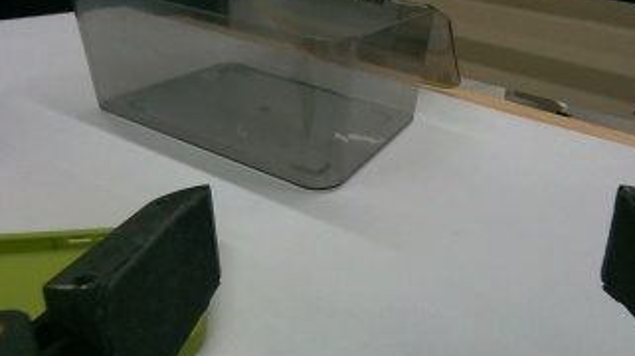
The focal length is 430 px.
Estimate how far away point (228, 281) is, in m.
0.20
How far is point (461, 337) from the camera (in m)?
0.19
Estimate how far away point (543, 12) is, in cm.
127.9
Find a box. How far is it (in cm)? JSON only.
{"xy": [262, 64], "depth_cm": 24.8}
